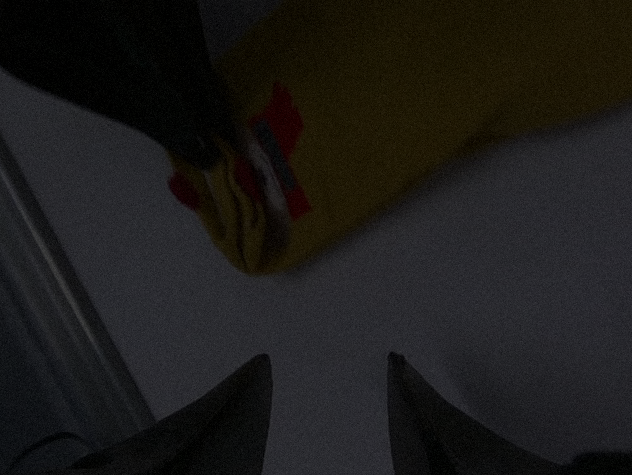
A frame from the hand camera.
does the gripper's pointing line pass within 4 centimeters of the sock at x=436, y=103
no

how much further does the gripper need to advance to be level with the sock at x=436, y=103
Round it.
7 centimeters

